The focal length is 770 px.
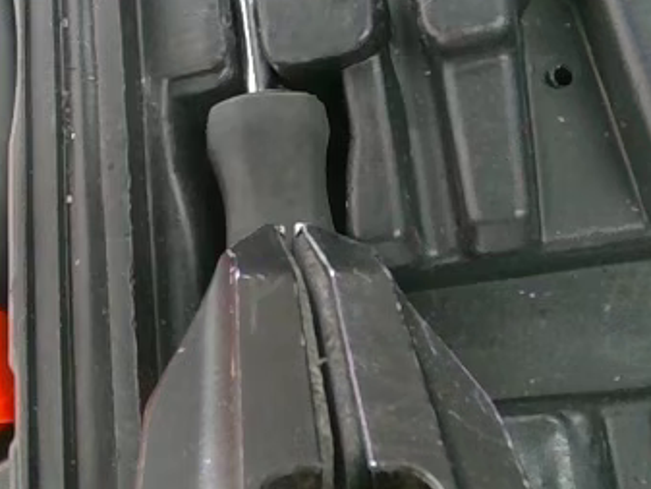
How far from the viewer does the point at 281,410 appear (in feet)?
0.206

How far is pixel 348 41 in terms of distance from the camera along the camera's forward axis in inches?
4.34

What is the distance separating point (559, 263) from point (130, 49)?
7.1cm

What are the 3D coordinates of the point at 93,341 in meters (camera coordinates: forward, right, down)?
(0.106, -0.033, 0.014)

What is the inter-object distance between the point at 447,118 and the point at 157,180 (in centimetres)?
4.3

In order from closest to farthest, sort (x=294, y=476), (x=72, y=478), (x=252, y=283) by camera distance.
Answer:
(x=294, y=476), (x=252, y=283), (x=72, y=478)

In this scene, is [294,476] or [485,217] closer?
[294,476]

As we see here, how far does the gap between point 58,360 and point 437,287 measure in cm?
5.6

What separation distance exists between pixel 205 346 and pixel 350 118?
5.1 centimetres

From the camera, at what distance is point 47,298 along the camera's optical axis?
0.357 ft

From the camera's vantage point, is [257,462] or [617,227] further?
[617,227]

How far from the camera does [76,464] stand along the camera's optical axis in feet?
0.340

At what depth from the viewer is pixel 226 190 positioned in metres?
0.112

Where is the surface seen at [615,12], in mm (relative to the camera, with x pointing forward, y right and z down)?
(103, 37, -30)

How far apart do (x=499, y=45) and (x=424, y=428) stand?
62 mm

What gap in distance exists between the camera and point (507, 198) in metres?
0.105

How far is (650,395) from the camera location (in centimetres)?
10.6

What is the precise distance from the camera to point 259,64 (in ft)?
0.379

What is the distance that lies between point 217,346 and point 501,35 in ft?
0.203

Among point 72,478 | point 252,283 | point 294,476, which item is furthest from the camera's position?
point 72,478

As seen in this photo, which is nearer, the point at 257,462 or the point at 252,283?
the point at 257,462

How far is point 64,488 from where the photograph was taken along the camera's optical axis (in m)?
0.102

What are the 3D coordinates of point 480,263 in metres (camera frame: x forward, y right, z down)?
(0.109, 0.021, 0.003)
